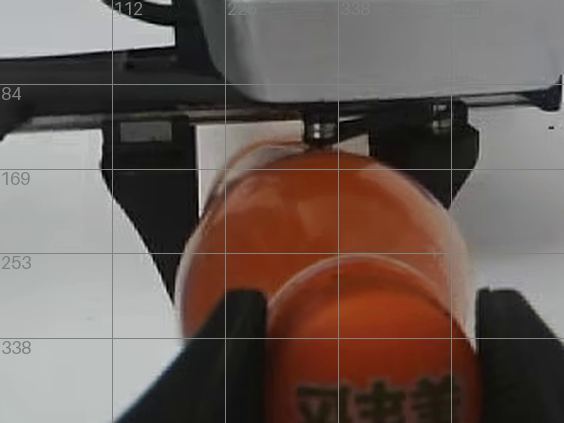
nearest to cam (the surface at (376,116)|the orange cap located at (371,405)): orange cap located at (371,405)
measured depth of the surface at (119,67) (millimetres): 224
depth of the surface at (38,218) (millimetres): 343
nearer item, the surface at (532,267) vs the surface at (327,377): surface at (327,377)
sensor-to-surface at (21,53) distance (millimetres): 335
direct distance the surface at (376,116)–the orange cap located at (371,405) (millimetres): 126
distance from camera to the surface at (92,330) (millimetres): 348
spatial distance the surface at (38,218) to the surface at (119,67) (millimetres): 137
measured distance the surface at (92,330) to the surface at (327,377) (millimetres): 256
